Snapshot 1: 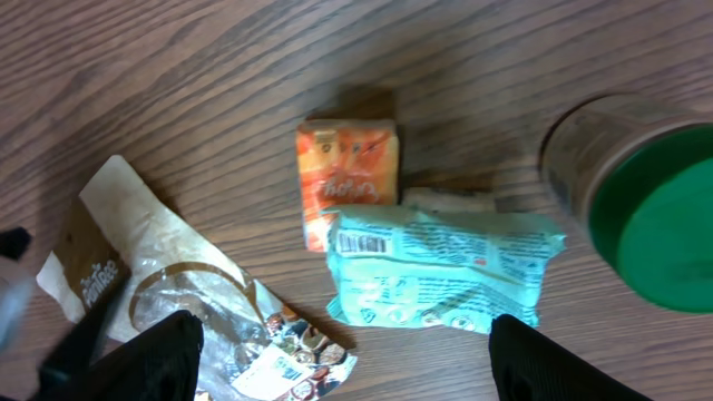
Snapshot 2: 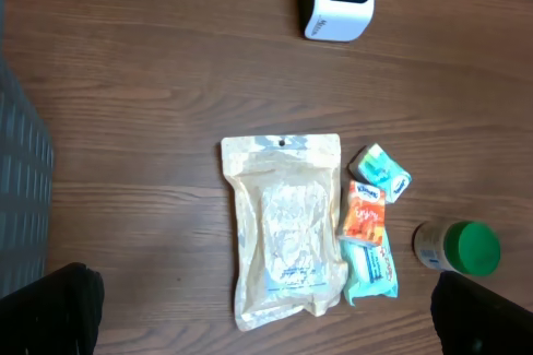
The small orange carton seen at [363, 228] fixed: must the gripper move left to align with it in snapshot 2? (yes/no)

No

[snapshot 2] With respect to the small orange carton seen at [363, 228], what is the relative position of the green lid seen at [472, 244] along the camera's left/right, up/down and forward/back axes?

Right by 0.134 metres, then down by 0.019 metres, then back by 0.003 metres

